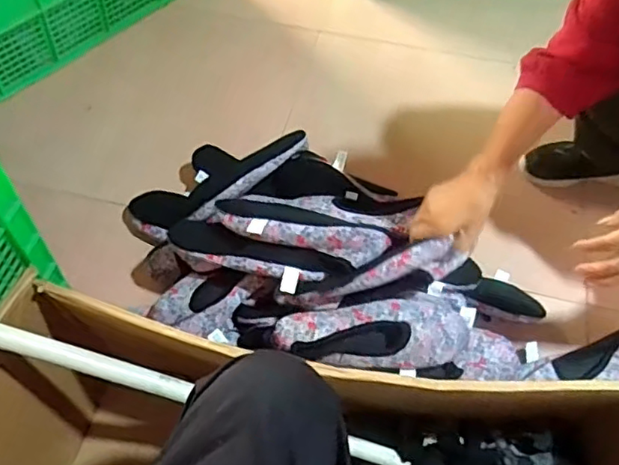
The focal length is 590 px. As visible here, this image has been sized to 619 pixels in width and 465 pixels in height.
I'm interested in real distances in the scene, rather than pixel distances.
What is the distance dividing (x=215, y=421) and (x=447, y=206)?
0.443m

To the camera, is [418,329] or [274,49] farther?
[274,49]

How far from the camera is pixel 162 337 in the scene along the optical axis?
64.9 cm

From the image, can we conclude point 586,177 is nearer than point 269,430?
No

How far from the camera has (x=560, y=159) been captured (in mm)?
1170

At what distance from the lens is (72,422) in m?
0.828

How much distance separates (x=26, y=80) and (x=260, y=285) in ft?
2.473

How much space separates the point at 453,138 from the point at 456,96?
0.283m

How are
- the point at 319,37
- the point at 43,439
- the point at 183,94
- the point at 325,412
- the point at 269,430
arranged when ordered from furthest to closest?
the point at 319,37
the point at 183,94
the point at 43,439
the point at 325,412
the point at 269,430

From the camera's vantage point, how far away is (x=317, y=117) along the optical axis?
1.253 metres

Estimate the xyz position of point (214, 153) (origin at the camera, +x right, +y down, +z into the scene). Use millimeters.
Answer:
(-174, -144, 1077)

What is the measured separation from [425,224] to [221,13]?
845 mm

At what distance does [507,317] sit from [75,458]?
0.689 meters

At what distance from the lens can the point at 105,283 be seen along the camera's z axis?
3.839 ft

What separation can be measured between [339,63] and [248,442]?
1.078 metres

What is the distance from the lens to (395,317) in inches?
31.15

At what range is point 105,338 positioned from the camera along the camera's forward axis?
71.6cm

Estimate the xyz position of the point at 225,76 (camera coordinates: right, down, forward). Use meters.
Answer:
(-0.183, -0.342, 1.287)

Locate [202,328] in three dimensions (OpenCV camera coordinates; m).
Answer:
(-0.159, 0.142, 0.876)

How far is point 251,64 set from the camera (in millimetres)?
1310

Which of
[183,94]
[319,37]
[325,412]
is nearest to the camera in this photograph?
[325,412]

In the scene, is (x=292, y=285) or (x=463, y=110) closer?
(x=292, y=285)

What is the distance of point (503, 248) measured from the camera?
105.8 centimetres
